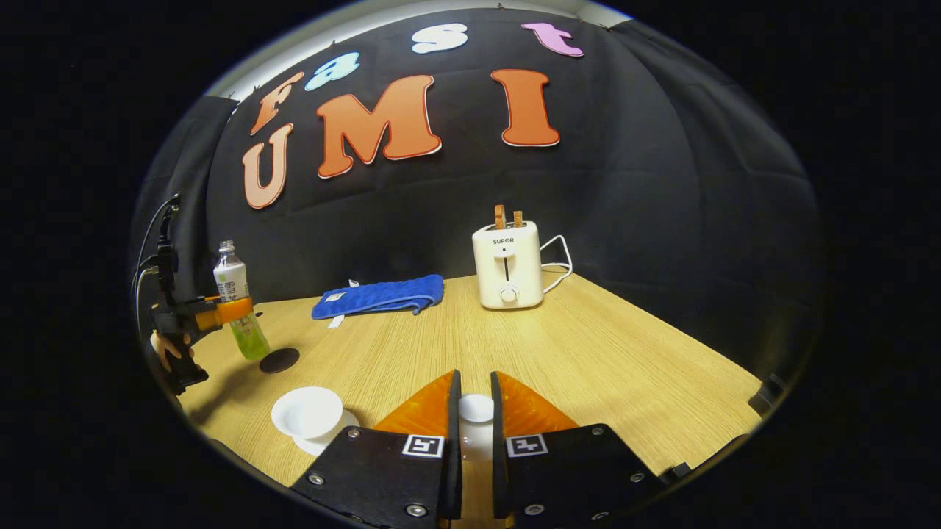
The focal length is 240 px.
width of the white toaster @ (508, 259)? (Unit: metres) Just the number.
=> 0.119
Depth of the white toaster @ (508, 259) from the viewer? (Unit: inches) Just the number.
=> 16.2
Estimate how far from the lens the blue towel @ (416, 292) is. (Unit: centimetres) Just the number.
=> 53.5
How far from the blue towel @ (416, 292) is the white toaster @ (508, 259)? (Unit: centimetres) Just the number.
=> 24.3
